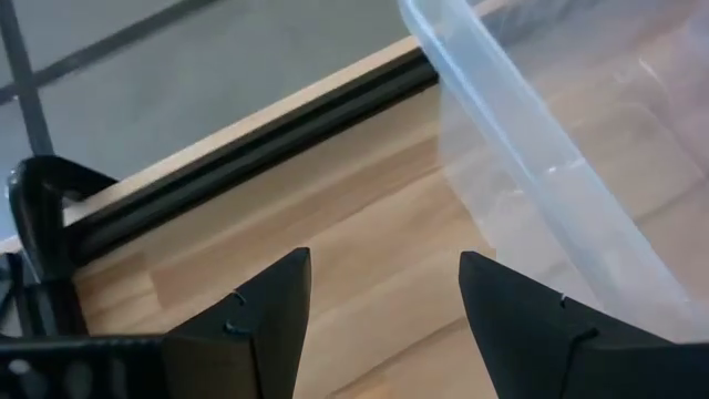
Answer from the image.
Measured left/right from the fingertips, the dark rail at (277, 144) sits 2.6 in left.
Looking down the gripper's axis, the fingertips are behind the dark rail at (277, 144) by 5.9 in.
